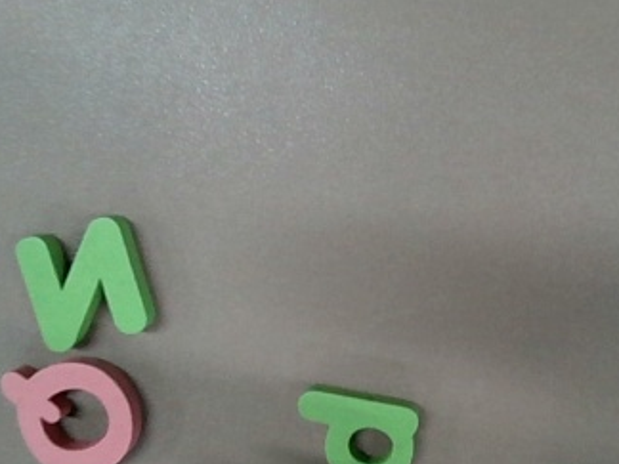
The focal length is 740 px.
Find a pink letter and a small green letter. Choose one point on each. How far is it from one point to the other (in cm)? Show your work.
Pink letter: pixel (37, 394), depth ≈ 20.0 cm
Small green letter: pixel (106, 272), depth ≈ 19.4 cm
Gap across the image ≈ 3.9 cm
Depth gap = 20.0 - 19.4 = 0.6 cm
Total distance = √(gap across the image² + depth gap²) = √(3.9² + 0.6²) = 3.9 cm
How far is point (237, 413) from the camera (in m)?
0.206
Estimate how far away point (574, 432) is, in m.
0.204
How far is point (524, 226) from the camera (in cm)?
19.6
